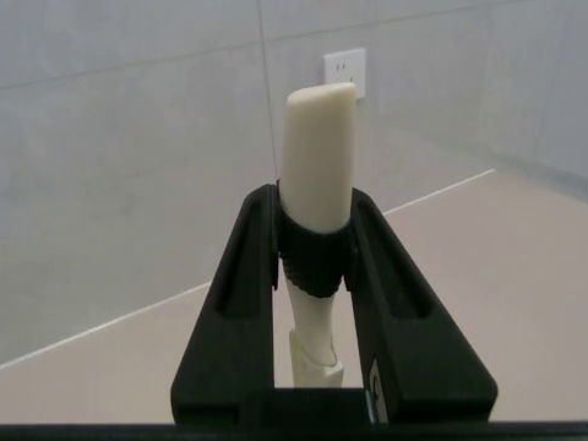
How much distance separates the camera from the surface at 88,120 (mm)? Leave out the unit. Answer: 427
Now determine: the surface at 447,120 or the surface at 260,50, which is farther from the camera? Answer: surface at 447,120
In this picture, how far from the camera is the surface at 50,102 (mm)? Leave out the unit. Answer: 402
